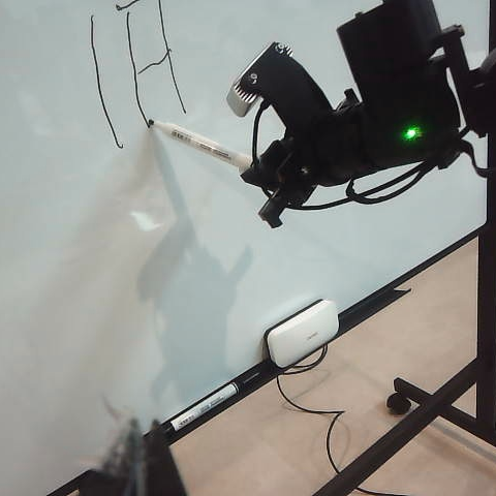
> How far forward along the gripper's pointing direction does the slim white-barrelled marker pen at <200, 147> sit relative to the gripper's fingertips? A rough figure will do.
44cm
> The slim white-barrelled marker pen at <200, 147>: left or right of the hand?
Right
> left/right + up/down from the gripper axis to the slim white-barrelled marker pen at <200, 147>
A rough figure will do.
Right 2cm / down 7cm
